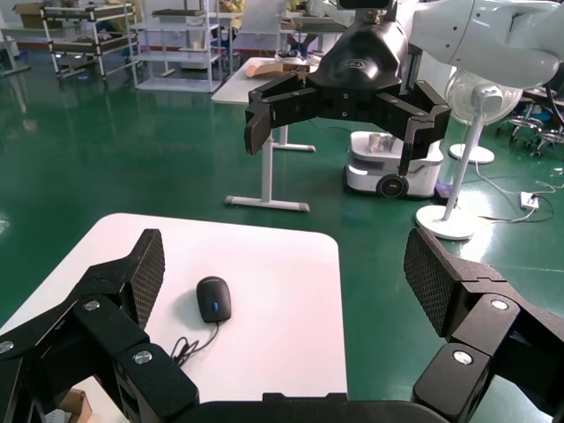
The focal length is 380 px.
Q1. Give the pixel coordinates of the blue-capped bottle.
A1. not visible

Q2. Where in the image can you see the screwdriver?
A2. not in this picture

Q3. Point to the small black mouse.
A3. (213, 298)

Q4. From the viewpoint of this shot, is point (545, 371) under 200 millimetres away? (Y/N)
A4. Y

